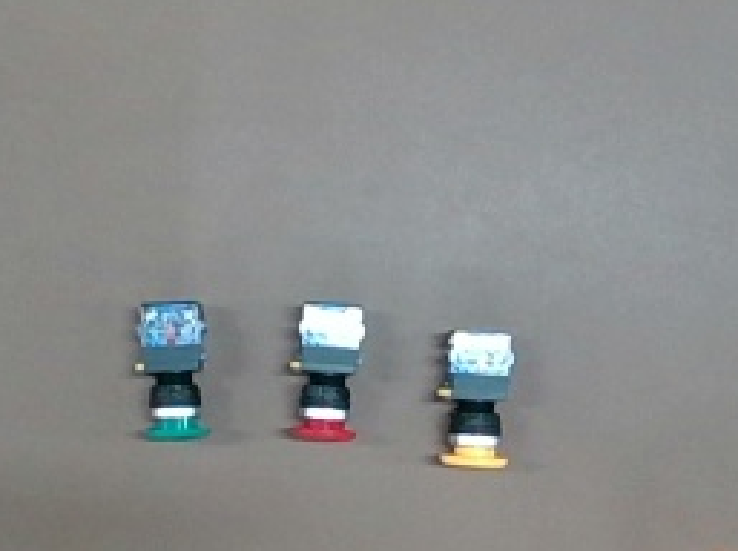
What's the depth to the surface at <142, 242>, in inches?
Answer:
roughly 25.6in
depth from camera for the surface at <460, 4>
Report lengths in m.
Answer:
roughly 0.661m
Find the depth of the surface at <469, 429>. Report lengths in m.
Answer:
roughly 0.630m
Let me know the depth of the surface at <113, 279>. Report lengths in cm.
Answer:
roughly 64.9cm
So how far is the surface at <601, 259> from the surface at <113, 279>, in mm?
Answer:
roughly 287mm
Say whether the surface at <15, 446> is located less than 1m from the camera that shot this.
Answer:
yes
